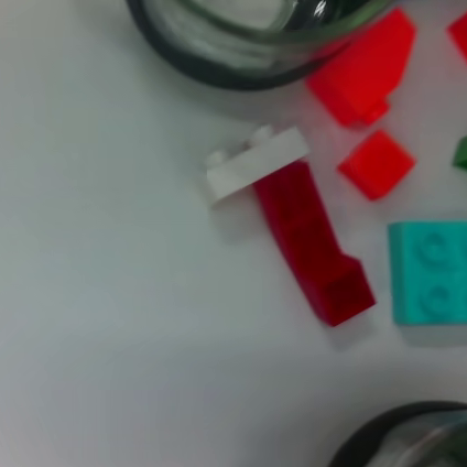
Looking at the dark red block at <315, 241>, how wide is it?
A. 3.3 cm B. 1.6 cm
B
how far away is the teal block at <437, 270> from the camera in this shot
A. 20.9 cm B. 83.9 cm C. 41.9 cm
A
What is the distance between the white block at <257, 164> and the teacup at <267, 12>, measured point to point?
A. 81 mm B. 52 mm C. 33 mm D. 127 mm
B
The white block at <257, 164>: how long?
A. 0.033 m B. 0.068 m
A
